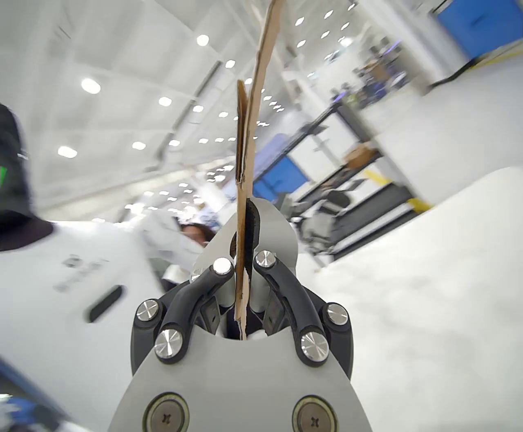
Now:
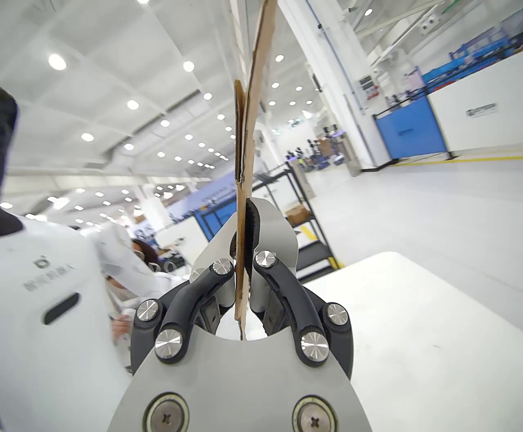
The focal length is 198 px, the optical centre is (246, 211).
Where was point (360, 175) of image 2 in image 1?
[431, 91]
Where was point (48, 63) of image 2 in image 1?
[83, 90]
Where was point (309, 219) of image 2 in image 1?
[374, 158]
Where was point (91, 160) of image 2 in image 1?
[148, 165]
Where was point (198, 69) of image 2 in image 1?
[213, 39]
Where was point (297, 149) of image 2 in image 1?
[344, 85]
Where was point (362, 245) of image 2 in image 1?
[450, 178]
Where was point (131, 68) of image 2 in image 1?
[152, 65]
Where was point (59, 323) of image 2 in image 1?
[105, 317]
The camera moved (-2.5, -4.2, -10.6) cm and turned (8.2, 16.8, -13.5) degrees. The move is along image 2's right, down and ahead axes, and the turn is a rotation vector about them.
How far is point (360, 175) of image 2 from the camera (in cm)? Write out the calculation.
Same point in image 1: (431, 91)
Lens distortion: too large to triangulate
Estimated depth ≈ 425.5 cm
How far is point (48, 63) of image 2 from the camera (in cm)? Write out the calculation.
Same point in image 1: (83, 90)
Lens distortion: too large to triangulate
Estimated depth ≈ 232.3 cm
